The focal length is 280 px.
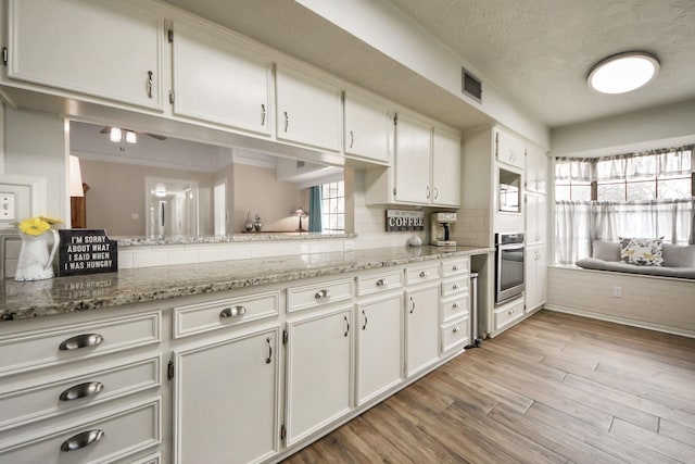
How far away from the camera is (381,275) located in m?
1.78

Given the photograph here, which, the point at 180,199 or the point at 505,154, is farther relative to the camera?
the point at 180,199

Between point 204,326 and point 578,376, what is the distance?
2.68 metres

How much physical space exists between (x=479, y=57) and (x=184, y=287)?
2581 millimetres

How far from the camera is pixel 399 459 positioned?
4.62 ft

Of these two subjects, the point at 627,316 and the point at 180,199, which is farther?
the point at 180,199

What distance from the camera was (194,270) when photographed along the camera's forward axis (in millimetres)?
1419

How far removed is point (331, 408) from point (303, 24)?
2.02 metres

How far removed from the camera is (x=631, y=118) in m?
3.27

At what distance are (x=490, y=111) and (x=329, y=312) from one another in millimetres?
2372

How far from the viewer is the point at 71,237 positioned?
1.21 metres

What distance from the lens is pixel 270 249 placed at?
6.50ft

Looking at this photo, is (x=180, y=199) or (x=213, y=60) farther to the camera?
(x=180, y=199)

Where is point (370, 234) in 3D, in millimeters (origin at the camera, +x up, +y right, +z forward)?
(-20, 214, 2604)

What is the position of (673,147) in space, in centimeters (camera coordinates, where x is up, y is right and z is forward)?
(102, 392, 341)

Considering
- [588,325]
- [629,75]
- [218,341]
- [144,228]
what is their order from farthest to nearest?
[144,228], [588,325], [629,75], [218,341]

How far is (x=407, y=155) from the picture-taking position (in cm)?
247

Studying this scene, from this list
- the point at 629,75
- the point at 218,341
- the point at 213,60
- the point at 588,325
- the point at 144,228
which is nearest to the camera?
the point at 218,341

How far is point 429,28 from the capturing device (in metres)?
1.92

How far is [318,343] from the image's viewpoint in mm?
1463

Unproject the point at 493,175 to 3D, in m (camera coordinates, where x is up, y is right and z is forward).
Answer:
(0.56, 1.46, 2.84)

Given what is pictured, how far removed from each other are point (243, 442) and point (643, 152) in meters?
5.26

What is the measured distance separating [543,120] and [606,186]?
1.45 m
